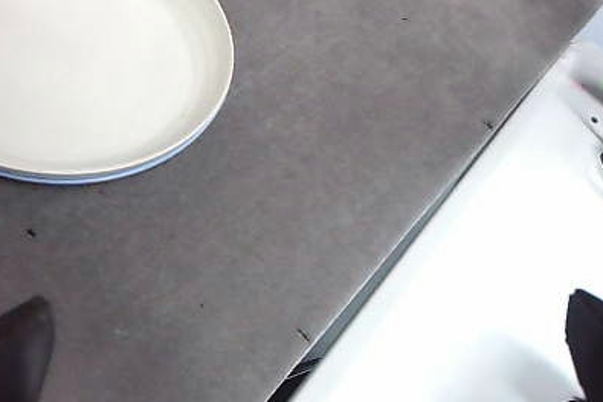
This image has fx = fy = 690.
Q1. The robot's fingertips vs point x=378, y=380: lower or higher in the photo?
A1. In the photo, the robot's fingertips appear higher than point x=378, y=380.

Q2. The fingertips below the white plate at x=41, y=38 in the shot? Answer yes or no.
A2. Yes.

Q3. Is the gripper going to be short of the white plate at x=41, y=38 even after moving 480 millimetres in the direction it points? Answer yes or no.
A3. no

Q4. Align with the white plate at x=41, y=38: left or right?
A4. That's left.

